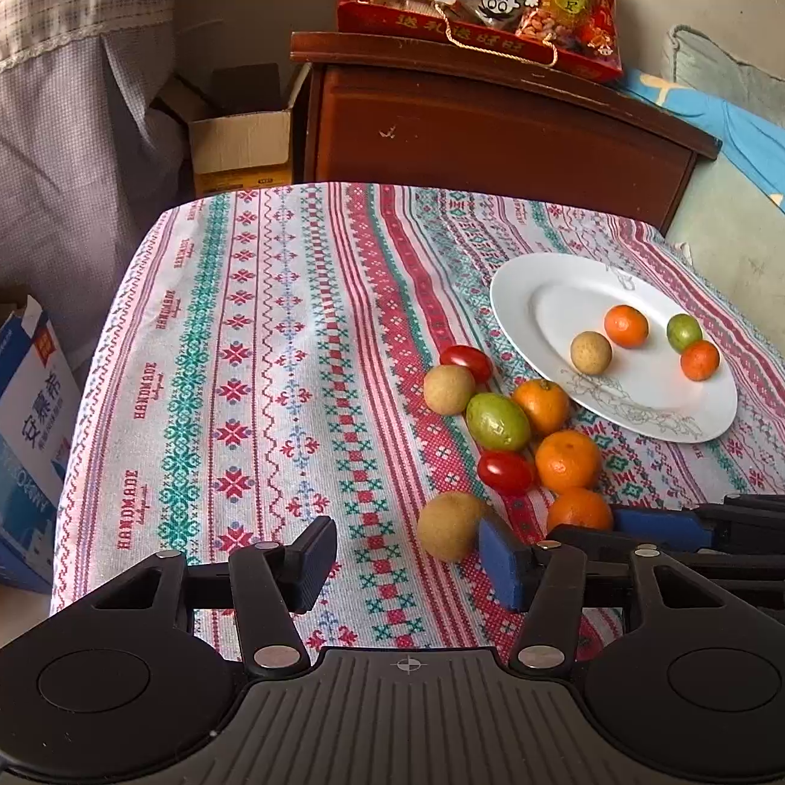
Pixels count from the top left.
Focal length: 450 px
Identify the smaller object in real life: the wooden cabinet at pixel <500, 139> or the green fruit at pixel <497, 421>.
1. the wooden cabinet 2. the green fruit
2

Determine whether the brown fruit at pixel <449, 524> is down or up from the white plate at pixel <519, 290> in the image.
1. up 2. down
2

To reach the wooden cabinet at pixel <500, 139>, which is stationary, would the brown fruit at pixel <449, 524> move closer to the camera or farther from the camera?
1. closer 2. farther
2

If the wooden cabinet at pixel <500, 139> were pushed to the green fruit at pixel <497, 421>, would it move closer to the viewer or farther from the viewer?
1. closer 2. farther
1

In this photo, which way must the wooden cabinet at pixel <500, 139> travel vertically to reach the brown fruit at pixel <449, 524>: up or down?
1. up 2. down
2

